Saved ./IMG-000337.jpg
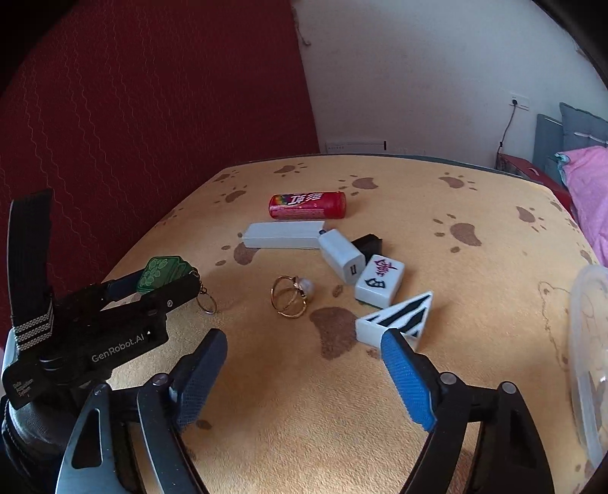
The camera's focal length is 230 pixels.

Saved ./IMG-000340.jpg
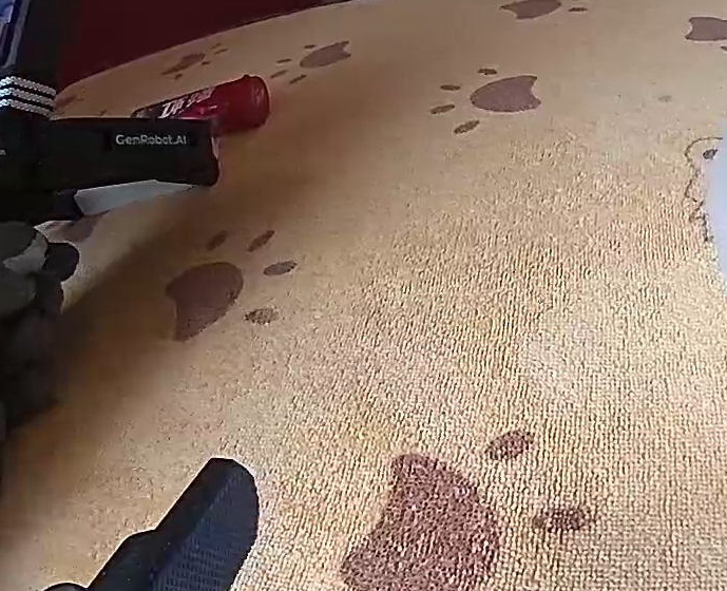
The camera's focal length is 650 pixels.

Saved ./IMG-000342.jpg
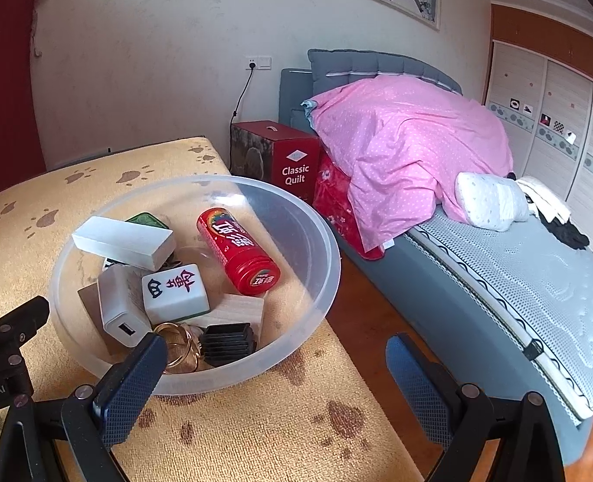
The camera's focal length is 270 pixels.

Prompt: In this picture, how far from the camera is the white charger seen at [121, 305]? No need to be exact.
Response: 118 mm

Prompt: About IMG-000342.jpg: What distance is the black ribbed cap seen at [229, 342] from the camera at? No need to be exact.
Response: 132 mm

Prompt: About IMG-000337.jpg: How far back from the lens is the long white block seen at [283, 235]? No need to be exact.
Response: 244 mm

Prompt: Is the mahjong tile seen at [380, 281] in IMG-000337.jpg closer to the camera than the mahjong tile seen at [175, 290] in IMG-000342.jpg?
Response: nope

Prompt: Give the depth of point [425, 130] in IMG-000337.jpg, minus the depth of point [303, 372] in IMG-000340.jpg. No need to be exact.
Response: 921 mm

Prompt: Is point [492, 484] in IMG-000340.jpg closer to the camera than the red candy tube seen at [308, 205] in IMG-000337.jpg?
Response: yep

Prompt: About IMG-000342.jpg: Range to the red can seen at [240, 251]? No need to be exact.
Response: 187 mm

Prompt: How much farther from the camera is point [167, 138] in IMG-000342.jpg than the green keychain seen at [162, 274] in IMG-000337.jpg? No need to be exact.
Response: 1219 mm

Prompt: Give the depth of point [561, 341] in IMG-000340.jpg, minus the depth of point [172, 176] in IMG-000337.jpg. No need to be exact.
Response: -245 mm

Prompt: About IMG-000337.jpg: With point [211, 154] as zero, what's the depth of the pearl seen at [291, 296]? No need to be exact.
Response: -343 mm

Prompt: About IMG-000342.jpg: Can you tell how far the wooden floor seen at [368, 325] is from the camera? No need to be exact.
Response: 1032 mm

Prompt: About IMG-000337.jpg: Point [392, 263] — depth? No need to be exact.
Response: 182 mm

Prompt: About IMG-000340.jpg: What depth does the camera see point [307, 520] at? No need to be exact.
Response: 174 mm

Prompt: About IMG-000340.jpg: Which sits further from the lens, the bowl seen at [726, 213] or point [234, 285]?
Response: point [234, 285]

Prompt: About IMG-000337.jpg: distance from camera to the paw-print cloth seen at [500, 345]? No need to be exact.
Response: 125 mm

